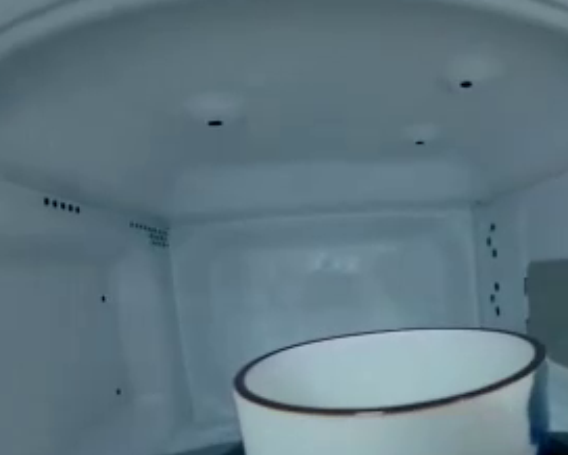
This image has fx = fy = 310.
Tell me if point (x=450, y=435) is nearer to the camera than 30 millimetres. no
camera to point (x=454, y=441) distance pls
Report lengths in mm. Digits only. 40
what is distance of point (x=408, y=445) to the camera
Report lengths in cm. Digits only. 4.1
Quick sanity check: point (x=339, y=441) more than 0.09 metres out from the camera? no
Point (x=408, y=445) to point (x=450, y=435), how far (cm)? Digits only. 0.8
